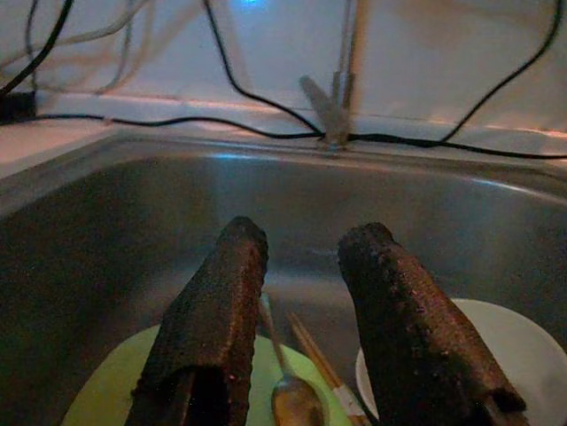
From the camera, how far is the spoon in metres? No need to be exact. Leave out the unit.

0.31

